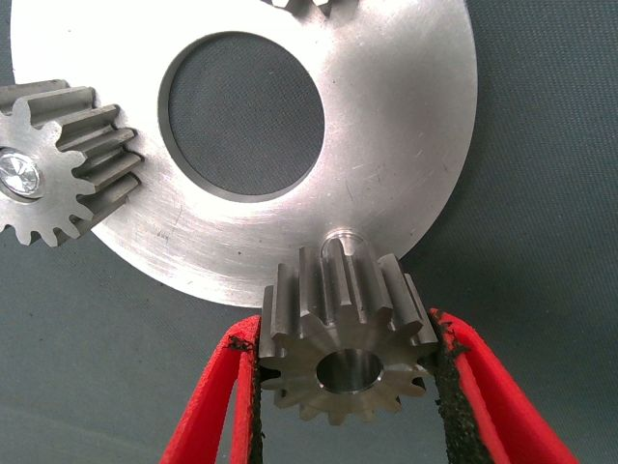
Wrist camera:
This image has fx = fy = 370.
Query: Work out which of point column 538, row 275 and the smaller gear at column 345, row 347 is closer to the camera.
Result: the smaller gear at column 345, row 347
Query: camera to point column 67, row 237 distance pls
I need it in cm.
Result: roughly 10.5 cm
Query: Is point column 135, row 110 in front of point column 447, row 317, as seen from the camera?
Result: no
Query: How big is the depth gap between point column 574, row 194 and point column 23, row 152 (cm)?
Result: roughly 3.3 cm
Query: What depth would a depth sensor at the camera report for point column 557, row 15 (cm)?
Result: roughly 10.1 cm
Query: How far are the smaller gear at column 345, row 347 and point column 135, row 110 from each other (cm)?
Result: roughly 9.0 cm
